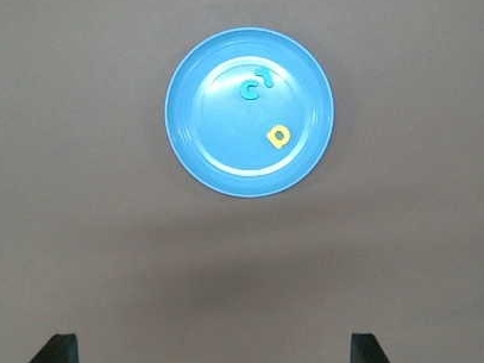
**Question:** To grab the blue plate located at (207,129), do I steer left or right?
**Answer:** Left, judging by the image.

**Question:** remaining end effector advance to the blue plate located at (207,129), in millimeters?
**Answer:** 402 millimeters ahead.

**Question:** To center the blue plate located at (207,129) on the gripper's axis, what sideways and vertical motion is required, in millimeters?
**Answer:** Move 36 millimeters left and 76 millimeters up.

